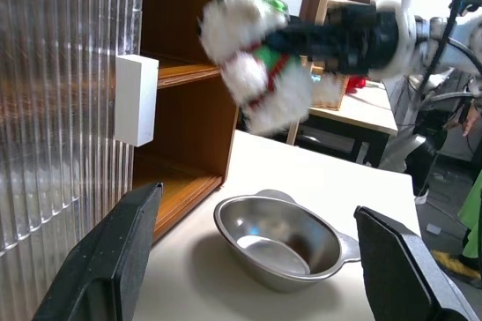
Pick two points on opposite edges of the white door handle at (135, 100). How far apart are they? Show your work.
Actual size ≈ 2.4 cm
Endpoints: (114, 100), (155, 101)
Size in pixels = sqrt((155 - 114)^2 + (101 - 100)^2) = 41 px
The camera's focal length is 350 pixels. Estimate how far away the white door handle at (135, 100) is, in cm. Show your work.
Depth = focal length * actual size / size in pixels = 350 * 2.4 / 41 = 20.5 cm
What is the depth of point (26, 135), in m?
0.16
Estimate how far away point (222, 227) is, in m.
0.33
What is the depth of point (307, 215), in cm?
39.3
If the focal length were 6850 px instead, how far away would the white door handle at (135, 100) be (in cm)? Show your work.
Depth = focal length * actual size / size in pixels = 6850 * 2.4 / 41 = 401.0 cm
